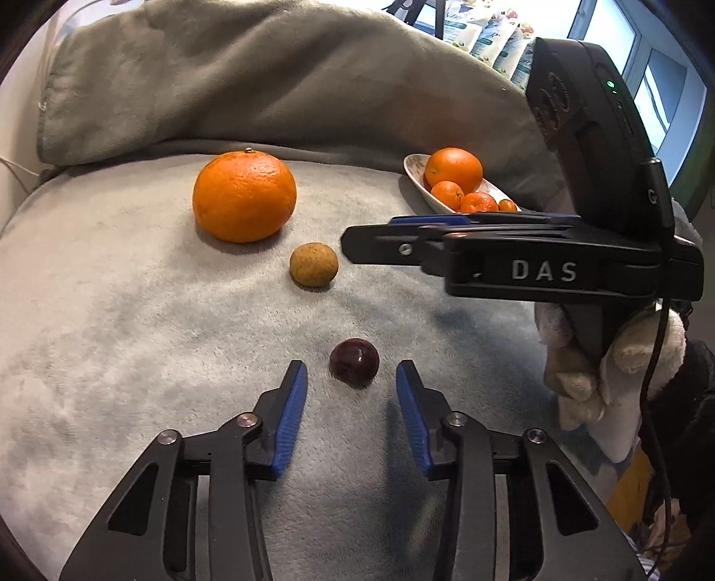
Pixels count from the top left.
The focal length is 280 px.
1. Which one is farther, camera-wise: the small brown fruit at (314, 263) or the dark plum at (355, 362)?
The small brown fruit.
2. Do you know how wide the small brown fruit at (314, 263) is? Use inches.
About 1.2 in.
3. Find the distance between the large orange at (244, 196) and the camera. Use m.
About 0.142 m.
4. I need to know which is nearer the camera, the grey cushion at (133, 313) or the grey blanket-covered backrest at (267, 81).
The grey cushion.
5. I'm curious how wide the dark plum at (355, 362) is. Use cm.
About 2.4 cm.
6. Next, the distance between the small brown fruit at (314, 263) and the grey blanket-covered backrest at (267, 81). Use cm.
About 21.1 cm.
